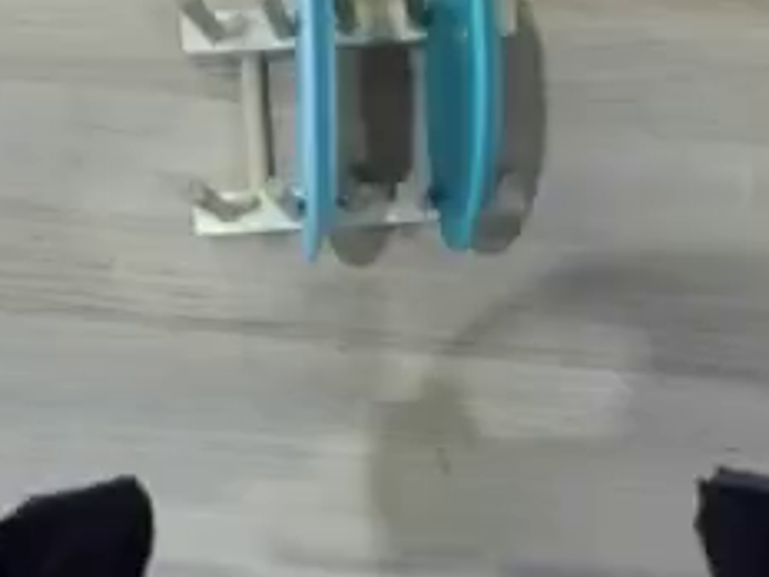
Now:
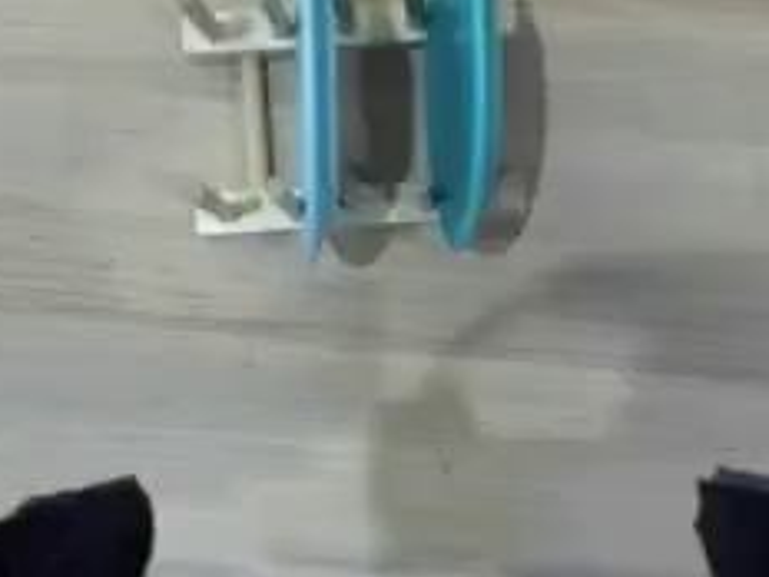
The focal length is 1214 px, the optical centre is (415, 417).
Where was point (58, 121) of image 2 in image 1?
[57, 120]
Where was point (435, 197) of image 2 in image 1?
[435, 197]
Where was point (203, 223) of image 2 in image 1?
[203, 223]
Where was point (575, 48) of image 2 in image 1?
[575, 47]
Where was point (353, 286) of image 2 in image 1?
[352, 286]
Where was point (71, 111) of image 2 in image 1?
[71, 110]
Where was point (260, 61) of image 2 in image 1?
[260, 61]
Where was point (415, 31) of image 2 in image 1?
[416, 31]
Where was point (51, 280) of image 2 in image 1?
[51, 280]
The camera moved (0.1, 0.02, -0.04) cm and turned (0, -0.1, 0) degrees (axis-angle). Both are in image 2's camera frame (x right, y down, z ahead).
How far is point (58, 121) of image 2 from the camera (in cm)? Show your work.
Match in image 1: (57, 120)
Lens distortion: small
With the camera's turn undone = (57, 120) rotated by (0, 0.1, 0) degrees = (59, 120)
Disparity in x = 59 − 58 = 1 px, too small to triangulate
Estimated depth ≈ 47.9 cm
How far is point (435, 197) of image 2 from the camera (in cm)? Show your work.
Match in image 1: (435, 197)
Lens distortion: small
With the camera's turn undone = (435, 197) rotated by (0, 0.1, 0) degrees = (437, 197)
Disparity in x = 437 − 435 = 2 px, too small to triangulate
Estimated depth ≈ 44.3 cm
